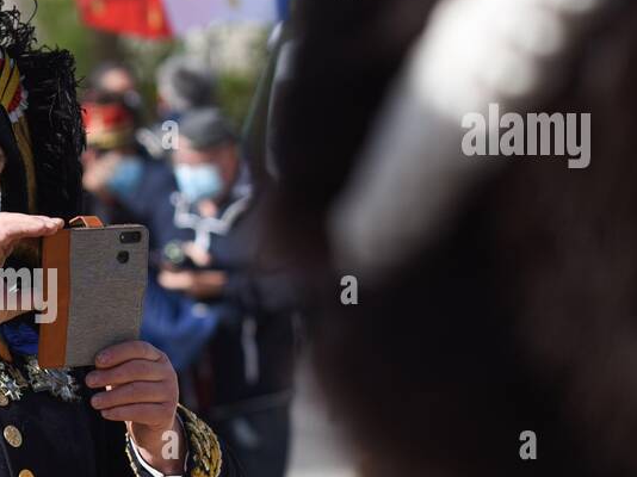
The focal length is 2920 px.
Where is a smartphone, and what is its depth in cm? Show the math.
Position in the image: (91, 291)
Edge pixels: (63, 366), (117, 224)
Span in the image = √((117 − 63)² + (366 − 224)²) = 152 px
True span ≈ 16.3 cm
Depth = focal length × true span ÷ span in the image = 2920 × 16.3 ÷ 152 = 313.1 cm
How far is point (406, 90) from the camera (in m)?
1.945
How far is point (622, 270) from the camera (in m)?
1.923
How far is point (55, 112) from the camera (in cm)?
337.9
